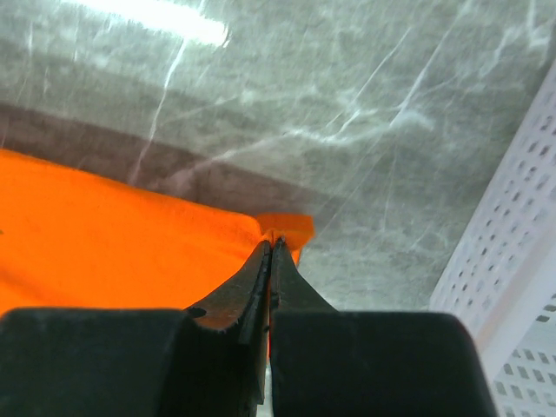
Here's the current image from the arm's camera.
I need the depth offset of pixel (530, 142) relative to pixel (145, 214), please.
-6.2 cm.
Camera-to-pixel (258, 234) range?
21.0 cm.
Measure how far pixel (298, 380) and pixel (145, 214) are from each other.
21.0 cm.
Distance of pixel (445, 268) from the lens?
22.4 cm.
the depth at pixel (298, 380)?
3.0 cm.
